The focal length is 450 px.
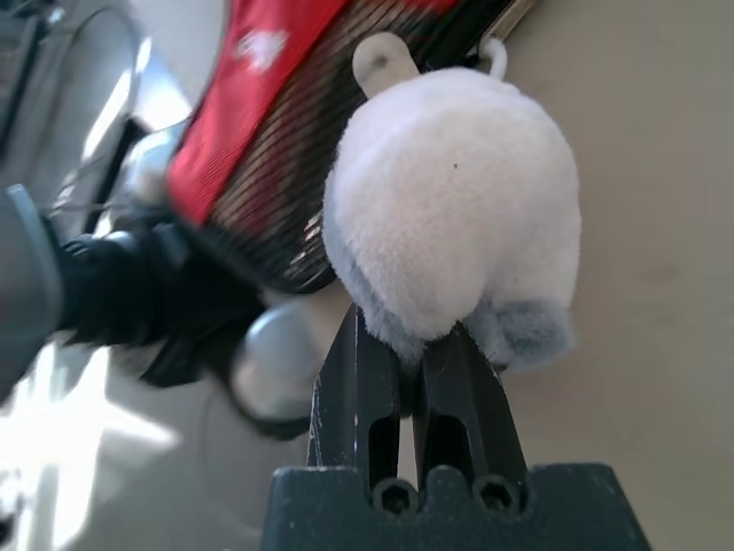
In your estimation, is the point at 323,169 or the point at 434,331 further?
the point at 323,169

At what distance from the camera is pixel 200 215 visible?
192 millimetres

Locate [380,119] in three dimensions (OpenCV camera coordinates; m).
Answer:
(0.005, -0.037, 0.108)

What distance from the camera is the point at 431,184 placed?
9.7cm

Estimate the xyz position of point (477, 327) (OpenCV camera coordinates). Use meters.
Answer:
(0.030, 0.013, 0.114)

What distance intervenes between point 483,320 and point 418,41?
98 millimetres

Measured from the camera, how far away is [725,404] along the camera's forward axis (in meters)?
0.115

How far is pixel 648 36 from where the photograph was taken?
13.1 cm

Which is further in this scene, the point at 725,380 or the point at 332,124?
the point at 332,124

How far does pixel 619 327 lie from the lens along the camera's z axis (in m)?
0.129

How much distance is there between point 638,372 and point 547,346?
3.8 centimetres

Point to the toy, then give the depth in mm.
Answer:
[452, 195], 98 mm

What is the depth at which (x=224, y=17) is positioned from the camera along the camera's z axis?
23.3 centimetres

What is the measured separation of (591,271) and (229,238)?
0.441 feet

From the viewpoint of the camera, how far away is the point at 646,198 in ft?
0.420

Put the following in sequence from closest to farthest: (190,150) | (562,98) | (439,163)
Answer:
(439,163) < (562,98) < (190,150)

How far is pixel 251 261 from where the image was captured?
18.5 centimetres
